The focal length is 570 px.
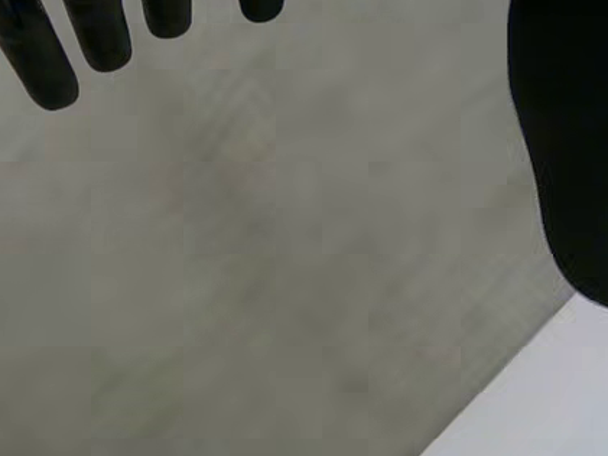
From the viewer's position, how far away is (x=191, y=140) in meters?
0.60

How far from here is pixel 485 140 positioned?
781 millimetres

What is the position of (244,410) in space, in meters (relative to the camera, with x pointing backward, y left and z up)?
(-0.565, 0.060, -0.184)

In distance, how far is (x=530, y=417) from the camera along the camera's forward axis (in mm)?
579

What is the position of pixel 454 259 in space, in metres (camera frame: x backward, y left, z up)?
(-0.718, -0.187, -0.039)

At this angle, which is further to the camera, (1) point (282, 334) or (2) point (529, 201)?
(2) point (529, 201)

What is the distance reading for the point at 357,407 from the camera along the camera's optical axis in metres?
0.62

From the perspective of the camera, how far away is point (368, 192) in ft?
2.24

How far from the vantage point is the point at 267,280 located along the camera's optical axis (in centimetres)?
60.5

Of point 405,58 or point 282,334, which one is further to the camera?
point 405,58

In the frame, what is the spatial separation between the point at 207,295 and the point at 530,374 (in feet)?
1.25

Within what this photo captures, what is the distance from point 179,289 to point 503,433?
35.8 cm

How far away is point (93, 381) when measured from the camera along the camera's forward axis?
51.0 centimetres

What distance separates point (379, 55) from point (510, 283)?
34.1 cm

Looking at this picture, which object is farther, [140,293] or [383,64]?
[383,64]

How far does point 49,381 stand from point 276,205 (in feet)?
0.94

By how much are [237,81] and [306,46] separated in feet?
0.35

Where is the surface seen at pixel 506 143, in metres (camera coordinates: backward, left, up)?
(-0.796, -0.278, 0.117)

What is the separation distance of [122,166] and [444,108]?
429mm

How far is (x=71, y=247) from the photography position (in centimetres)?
52.5

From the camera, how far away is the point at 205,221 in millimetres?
588
